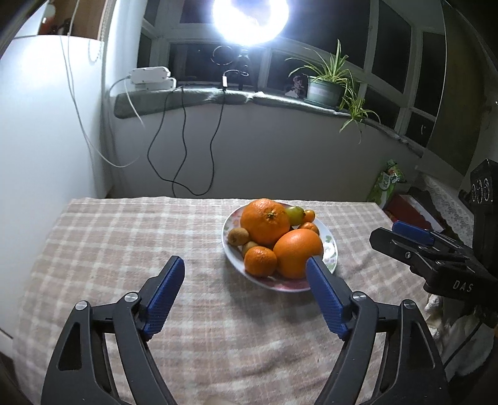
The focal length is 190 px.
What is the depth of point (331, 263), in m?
0.25
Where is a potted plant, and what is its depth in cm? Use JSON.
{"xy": [326, 88], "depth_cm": 56.8}
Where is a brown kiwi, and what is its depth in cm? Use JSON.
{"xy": [237, 236], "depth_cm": 25.4}
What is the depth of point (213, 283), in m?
0.24
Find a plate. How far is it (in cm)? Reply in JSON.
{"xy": [277, 283], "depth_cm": 22.4}
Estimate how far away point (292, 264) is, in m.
0.22
